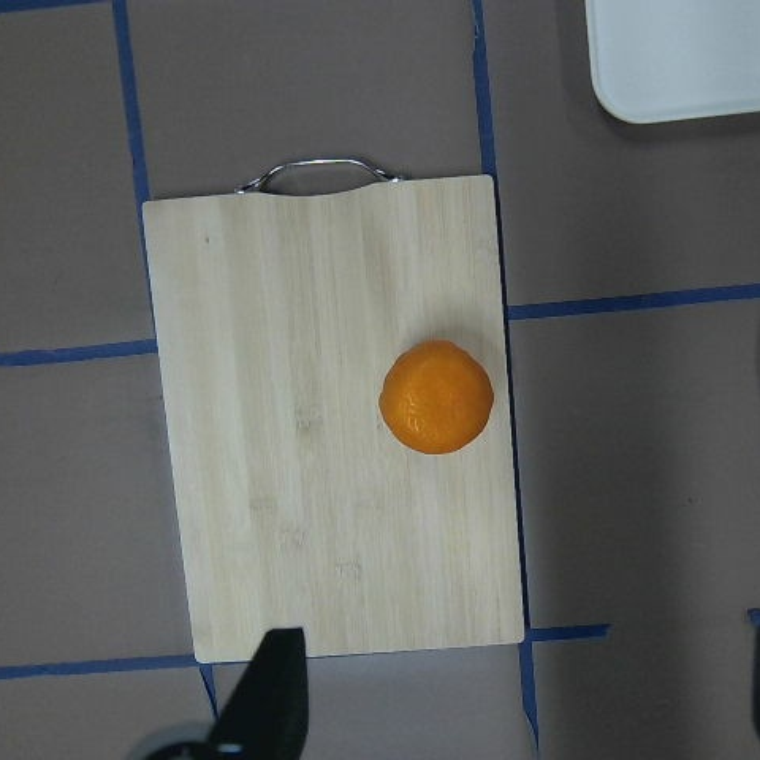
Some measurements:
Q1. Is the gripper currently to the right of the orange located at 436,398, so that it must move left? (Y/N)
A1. Y

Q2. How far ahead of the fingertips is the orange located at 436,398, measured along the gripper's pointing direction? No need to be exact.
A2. 29 centimeters

